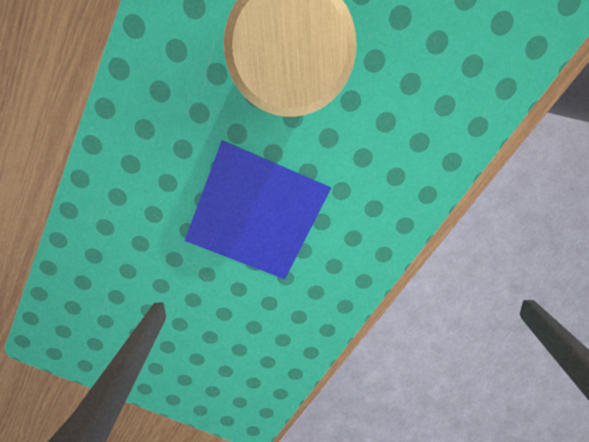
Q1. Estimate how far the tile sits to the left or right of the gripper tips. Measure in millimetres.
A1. left 46 mm

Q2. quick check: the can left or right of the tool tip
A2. left

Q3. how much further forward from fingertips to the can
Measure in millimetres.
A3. 89 mm

